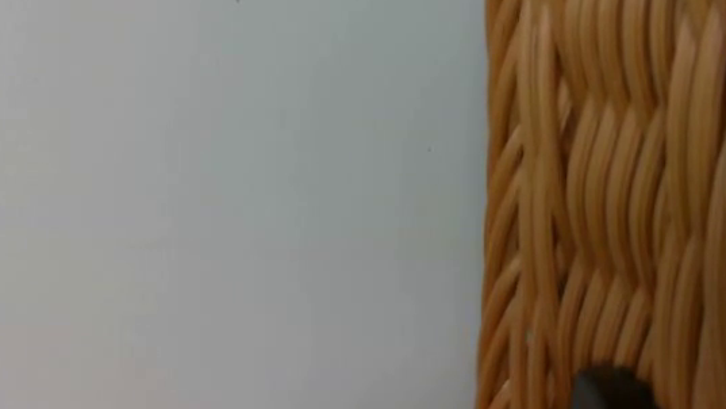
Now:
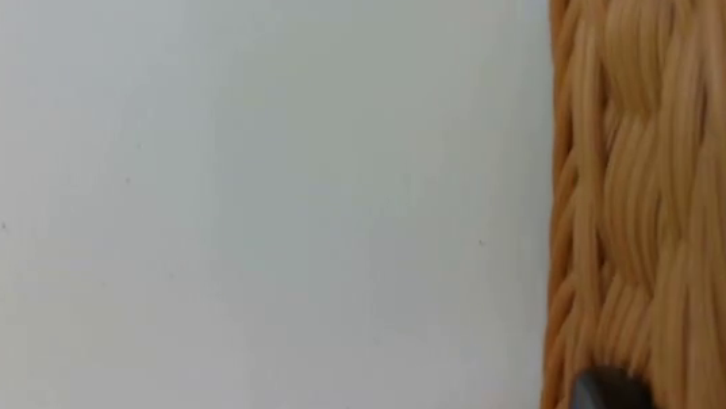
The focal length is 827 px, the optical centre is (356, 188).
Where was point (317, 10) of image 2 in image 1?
out of view
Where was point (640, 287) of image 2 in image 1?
moved
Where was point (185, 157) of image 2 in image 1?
out of view
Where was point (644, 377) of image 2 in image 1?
on the gripper
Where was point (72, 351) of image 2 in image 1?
out of view
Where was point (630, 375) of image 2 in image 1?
on the gripper
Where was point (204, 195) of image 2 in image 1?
out of view
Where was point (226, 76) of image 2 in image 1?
out of view
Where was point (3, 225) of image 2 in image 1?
out of view
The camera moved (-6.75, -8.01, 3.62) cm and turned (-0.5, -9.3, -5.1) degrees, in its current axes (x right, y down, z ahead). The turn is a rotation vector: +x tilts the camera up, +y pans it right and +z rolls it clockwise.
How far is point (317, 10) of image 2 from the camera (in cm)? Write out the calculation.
In image 1: out of view, so can't triangulate
Depth ≈ 15.4 cm
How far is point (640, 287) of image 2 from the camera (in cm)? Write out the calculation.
In image 1: it moved, so can't triangulate
Depth ≈ 11.3 cm
